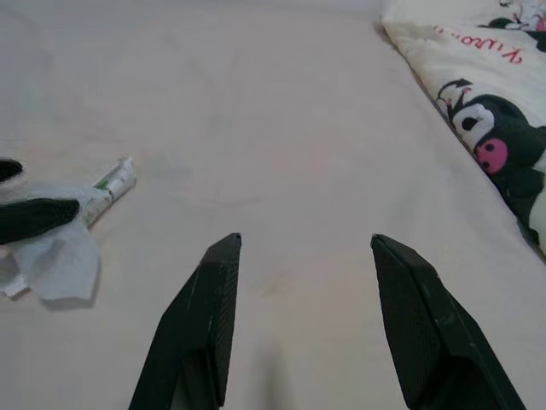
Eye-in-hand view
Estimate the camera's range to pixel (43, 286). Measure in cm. 23.9 cm
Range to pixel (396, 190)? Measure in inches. 14.0 in
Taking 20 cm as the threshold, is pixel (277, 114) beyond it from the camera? Yes
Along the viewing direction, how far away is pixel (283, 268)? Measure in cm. 27.6 cm
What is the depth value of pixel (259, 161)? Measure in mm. 367 mm
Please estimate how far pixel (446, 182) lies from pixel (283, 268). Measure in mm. 215 mm
